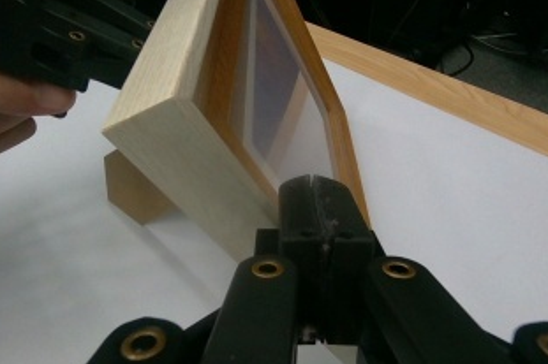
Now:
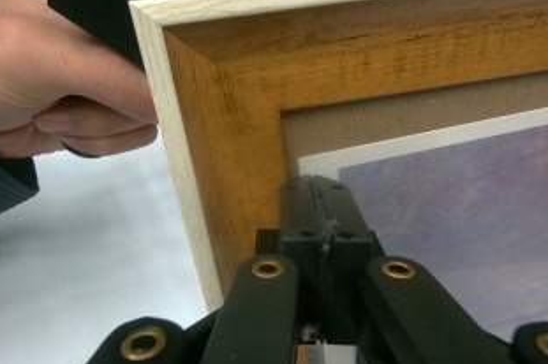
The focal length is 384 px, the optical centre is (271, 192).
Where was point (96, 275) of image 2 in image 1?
[22, 287]
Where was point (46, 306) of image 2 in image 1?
out of view
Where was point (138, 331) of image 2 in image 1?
on the gripper
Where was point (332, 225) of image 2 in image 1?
on the gripper
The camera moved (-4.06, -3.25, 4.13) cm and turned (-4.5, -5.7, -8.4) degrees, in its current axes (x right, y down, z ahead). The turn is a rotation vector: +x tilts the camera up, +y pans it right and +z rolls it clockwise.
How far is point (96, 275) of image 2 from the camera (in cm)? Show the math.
Same point in image 1: (22, 287)
Lens distortion: small
With the camera's turn undone = (22, 287) rotated by (4.5, 5.7, 8.4) degrees = (68, 219)
Shift in y = 219 - 275 = -56 px
Pixels from centre = 219 - 192 = 27 px
Depth = (focal length × move down - pixels from centre × move ahead) / shift = (384 × (-3.25) - 27 × 4.13) / (-56) = (-1248 - 111.51) / (-56) = -1359.51 / (-56) = 24.3 cm
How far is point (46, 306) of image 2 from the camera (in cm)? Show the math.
Same point in image 1: out of view, so can't triangulate
Depth by eye ≈ 23.3 cm
